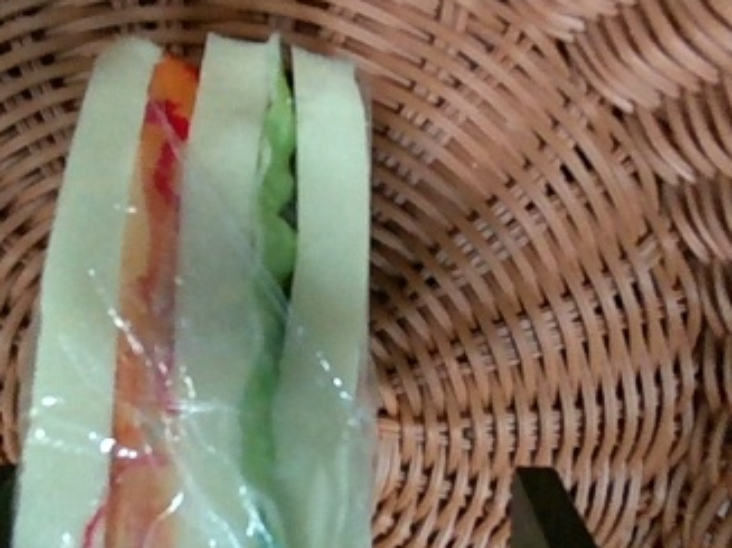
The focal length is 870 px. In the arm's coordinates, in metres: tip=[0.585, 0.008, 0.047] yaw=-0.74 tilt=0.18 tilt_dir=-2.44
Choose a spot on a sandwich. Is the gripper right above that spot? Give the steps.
Sandwich: at (207, 399)
Spot straight below the gripper: (277, 484)
Gap right in the picture: about -0.006 m
Gap up in the picture: about 0.035 m
Picture right, in the arm's axes = (cos(yaw), sin(yaw)) = (cos(-0.74), sin(-0.74)) = (0.738, -0.674)
Picture up, in the arm's axes = (-sin(yaw), cos(yaw)) = (0.674, 0.738)
Move = gap right * picture right + gap up * picture up = -0.006 * (0.738, -0.674) + 0.035 * (0.674, 0.738) = (0.019, 0.030) m
New position = tip + move = (0.585, 0.008) + (0.019, 0.030) = (0.604, 0.038) m
Distance to move = sqrt(0.019^2 + 0.030^2) = 0.036 m
Lined up (within 0.02 m)? 0.036 >= 0.02, so no
